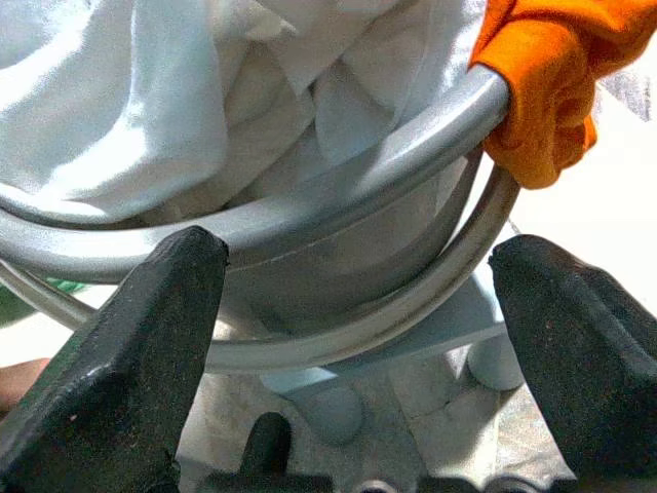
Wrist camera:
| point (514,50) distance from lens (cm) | 12.1 |
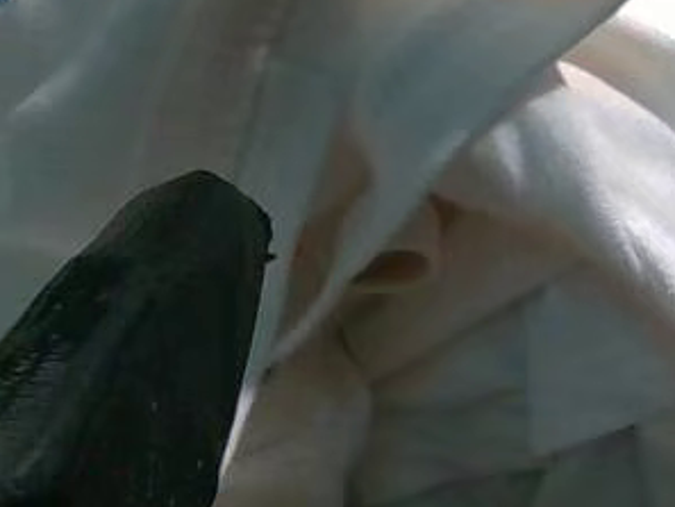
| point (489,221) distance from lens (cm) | 16.6 |
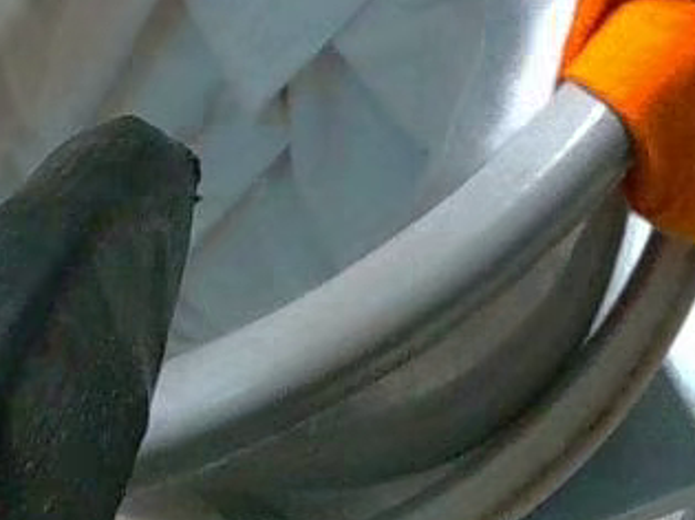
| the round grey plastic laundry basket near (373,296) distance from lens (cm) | 12.3 |
